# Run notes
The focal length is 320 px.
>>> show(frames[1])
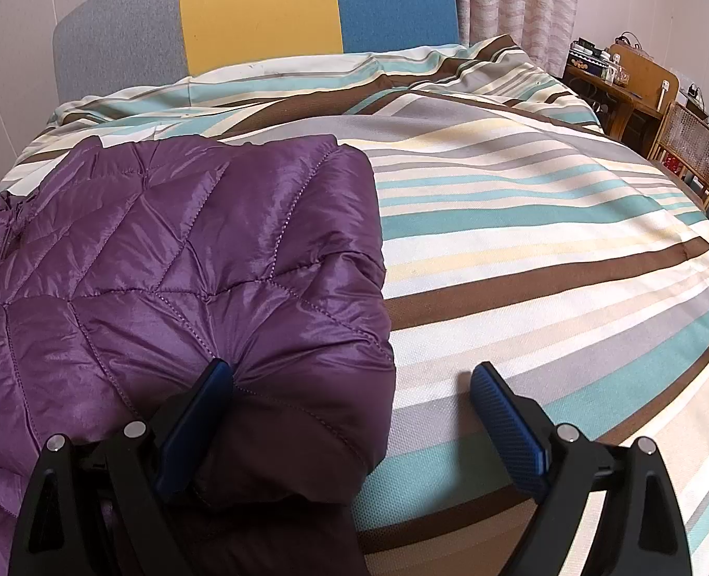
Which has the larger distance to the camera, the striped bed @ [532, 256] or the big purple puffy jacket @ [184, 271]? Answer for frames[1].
The striped bed.

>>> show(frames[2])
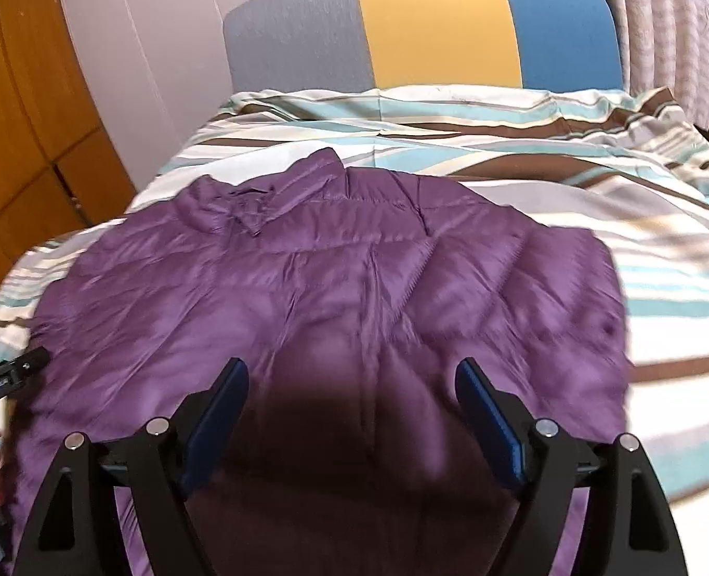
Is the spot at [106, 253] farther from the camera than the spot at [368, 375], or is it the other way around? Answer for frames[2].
The spot at [106, 253].

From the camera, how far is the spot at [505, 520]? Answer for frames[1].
7.9 cm.

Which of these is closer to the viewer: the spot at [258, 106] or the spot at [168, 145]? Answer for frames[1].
The spot at [168, 145].

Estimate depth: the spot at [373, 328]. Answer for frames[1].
10.7 cm.

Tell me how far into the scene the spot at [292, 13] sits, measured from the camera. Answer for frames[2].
57.5 cm.

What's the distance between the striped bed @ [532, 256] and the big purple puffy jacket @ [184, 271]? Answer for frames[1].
17.1 cm.

